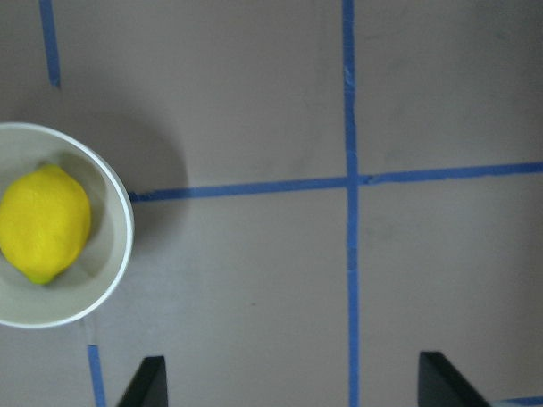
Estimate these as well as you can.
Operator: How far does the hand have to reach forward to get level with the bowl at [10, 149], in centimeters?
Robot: 17.0 centimeters
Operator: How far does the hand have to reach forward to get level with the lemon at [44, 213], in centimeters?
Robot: 15.0 centimeters
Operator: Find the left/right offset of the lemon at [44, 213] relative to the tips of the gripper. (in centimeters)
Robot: left: 17.0 centimeters
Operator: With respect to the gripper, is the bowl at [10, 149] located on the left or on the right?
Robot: left
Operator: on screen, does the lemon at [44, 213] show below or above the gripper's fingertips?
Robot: above
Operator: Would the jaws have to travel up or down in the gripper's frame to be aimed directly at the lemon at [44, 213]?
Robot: up
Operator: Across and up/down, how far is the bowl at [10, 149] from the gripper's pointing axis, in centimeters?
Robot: left: 20.5 centimeters and up: 8.9 centimeters
